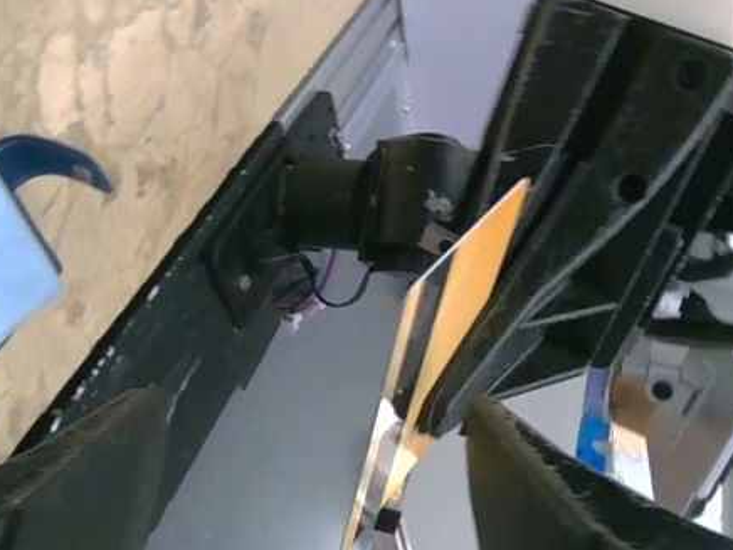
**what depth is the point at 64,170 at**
About 29.4 centimeters

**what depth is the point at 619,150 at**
About 18.7 centimeters

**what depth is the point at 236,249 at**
About 45.2 centimeters

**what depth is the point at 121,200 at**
About 36.3 centimeters

